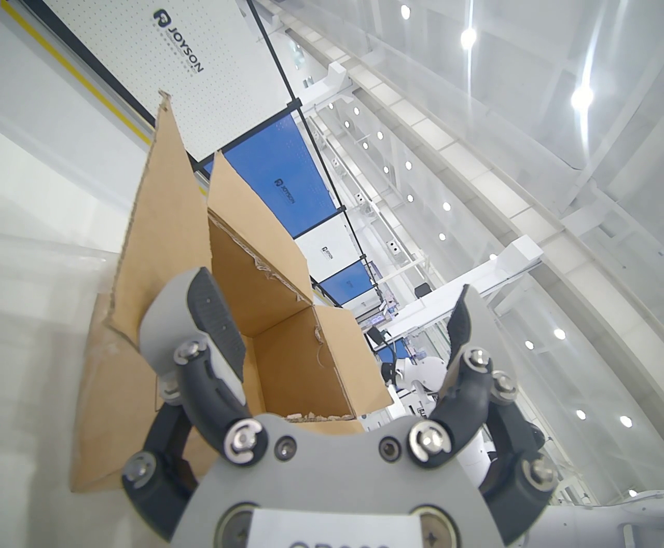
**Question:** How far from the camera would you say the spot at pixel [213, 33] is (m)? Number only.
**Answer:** 1.534

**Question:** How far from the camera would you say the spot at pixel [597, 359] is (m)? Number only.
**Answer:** 5.065

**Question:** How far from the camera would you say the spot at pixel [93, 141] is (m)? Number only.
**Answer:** 1.270

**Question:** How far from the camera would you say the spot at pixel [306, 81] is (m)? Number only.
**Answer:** 8.421

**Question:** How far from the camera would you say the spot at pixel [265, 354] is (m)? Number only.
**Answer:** 0.503

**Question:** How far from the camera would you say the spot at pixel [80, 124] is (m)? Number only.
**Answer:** 1.219

